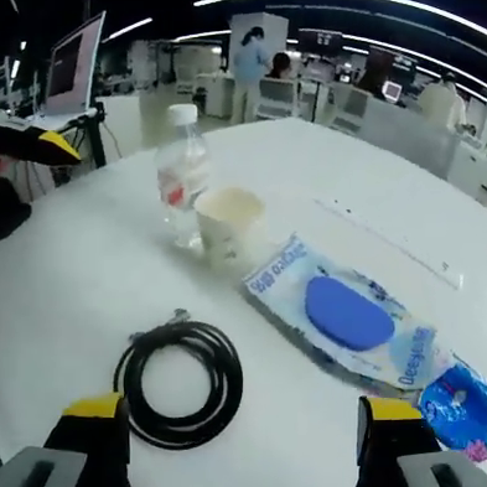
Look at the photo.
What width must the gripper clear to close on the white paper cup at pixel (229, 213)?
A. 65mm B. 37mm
A
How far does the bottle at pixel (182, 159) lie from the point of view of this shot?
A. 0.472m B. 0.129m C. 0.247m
C
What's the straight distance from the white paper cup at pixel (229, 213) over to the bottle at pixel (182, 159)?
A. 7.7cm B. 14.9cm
A
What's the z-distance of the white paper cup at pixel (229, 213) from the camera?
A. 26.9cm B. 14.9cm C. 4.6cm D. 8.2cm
A
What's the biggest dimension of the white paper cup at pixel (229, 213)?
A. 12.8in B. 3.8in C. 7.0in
B
